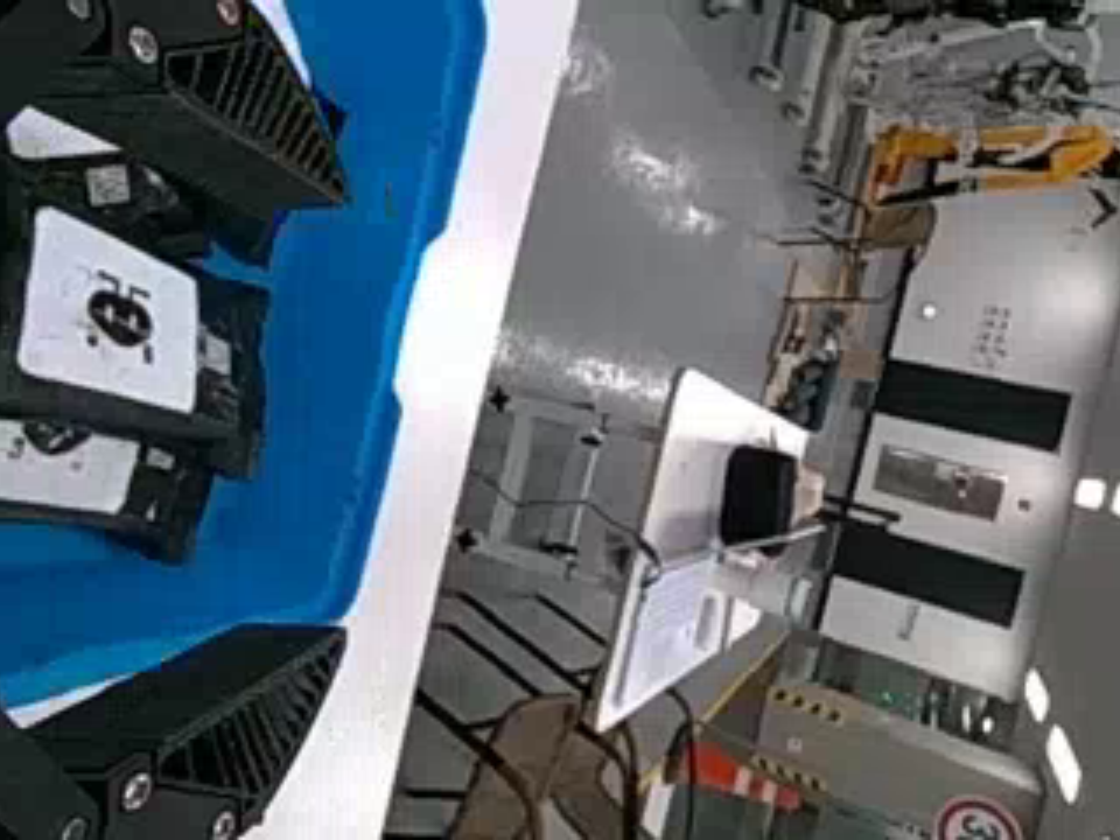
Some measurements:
Question: For the slowest grab of the black packet @ (124, 488), should the gripper parked at the left or right edge of the picture be used?
A. left B. right
Answer: B.

Question: Should a planner that only sees the right half of the picture be able to grasp the black packet @ (124, 488)?
A. yes B. no
Answer: B.

